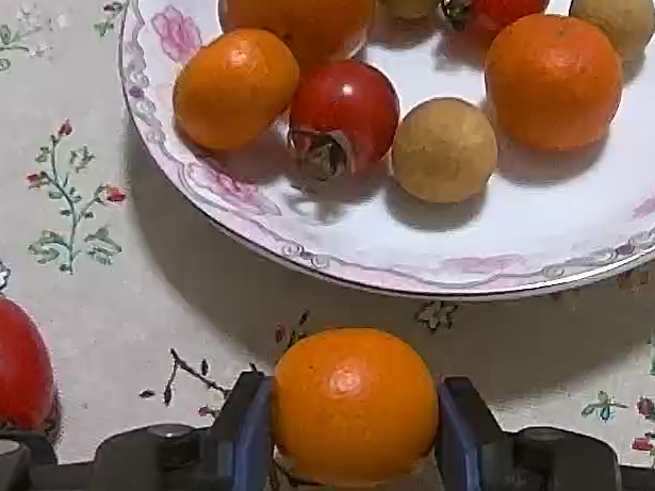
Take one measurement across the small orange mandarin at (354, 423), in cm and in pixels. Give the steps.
Real span ≈ 2.8 cm
Opposite edges: (354, 327), (354, 489)
Apparent span = 489 − 327 = 162 px
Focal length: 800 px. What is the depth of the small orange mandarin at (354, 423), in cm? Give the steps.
Distance from the camera = focal length × real span / apparent span = 800 × 2.8 / 162 = 13.8 cm
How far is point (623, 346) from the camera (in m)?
0.18
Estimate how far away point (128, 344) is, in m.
0.20
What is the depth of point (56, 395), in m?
0.19
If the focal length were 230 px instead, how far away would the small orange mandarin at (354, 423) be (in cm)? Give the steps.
Distance from the camera = focal length × real span / apparent span = 230 × 2.8 / 162 = 4.0 cm
